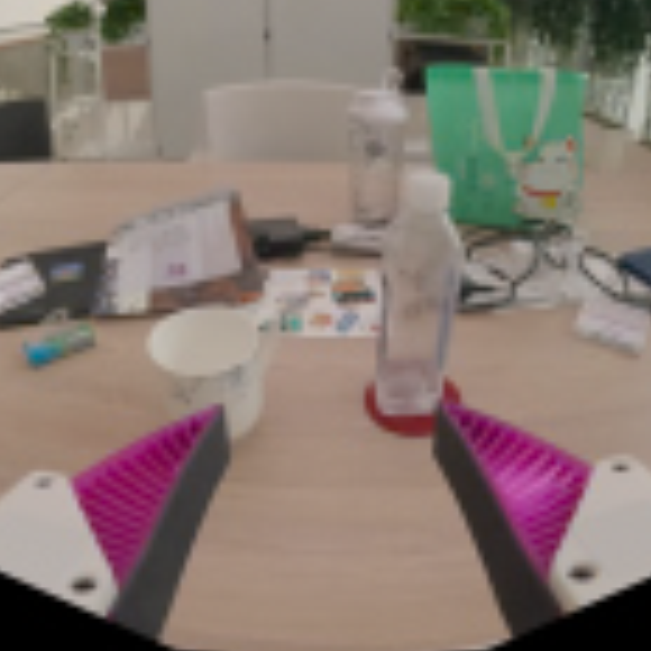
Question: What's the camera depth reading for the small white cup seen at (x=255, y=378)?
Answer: Around 376 millimetres.

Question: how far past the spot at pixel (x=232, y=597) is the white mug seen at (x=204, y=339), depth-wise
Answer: Something like 124 millimetres.

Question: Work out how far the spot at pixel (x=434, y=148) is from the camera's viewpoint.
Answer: 746 millimetres from the camera.

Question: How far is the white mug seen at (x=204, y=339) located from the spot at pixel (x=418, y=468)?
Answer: My estimate is 207 millimetres.

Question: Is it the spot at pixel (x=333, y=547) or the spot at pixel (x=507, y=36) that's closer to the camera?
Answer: Closer: the spot at pixel (x=333, y=547)

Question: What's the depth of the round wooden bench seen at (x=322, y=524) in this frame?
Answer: It's about 344 millimetres away.

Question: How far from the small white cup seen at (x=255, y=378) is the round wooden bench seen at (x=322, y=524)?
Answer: 123 millimetres or so.

